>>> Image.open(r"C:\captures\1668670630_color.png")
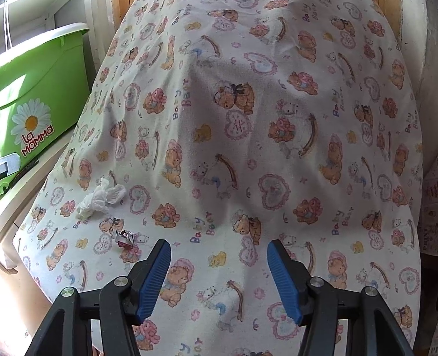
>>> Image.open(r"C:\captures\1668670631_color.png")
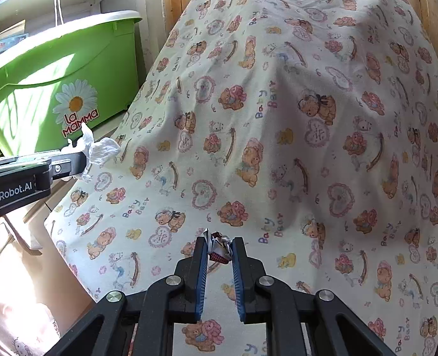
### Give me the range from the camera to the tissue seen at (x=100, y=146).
153 mm.

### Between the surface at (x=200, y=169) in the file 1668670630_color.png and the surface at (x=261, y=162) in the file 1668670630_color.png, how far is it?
59 mm.

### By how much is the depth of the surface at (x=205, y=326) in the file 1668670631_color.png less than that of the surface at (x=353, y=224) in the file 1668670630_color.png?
59 mm.

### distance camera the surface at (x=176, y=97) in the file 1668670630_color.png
182 mm.

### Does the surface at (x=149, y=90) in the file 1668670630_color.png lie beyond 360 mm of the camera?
No.

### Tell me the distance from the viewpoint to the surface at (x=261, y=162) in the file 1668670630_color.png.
187 mm.

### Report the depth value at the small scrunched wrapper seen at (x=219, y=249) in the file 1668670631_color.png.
113 mm.

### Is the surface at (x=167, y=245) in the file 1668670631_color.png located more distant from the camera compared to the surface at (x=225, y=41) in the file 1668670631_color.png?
No.

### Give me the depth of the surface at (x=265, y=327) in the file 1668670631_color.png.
121 mm.

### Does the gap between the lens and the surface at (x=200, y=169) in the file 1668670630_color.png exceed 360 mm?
No.

